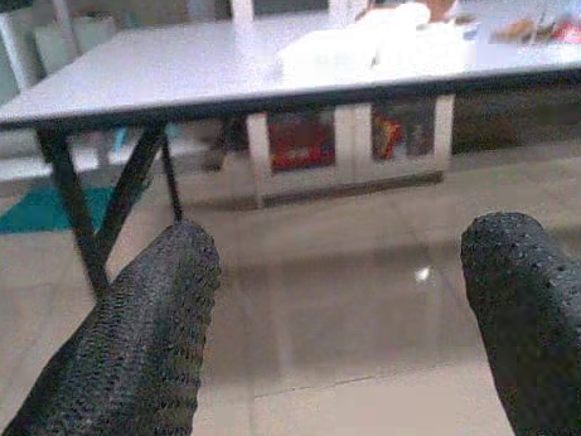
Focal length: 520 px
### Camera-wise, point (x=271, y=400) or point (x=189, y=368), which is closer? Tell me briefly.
That's point (x=189, y=368).

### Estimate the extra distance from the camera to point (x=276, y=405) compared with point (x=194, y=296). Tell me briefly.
My estimate is 981 millimeters.

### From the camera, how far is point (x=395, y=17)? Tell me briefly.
767 millimeters.

